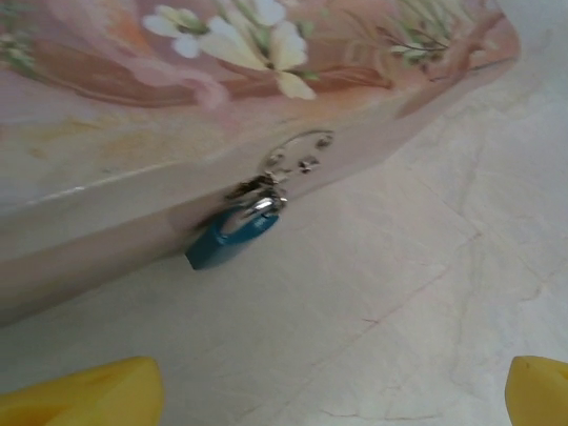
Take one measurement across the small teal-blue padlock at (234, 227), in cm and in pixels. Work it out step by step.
Physical span ≈ 1.2 cm
Edge pixels: (223, 213), (247, 244)
Span in the image = sqrt((247 - 223)^2 + (244 - 213)^2) = 39 px
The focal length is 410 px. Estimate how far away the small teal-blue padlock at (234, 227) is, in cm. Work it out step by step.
Distance from the camera = focal length * physical span / span in the image = 410 * 1.2 / 39 = 12.6 cm
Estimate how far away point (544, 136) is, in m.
0.329
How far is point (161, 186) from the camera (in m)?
0.079
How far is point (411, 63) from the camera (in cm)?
12.1
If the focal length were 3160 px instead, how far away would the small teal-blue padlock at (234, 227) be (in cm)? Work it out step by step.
Distance from the camera = focal length * physical span / span in the image = 3160 * 1.2 / 39 = 97.2 cm
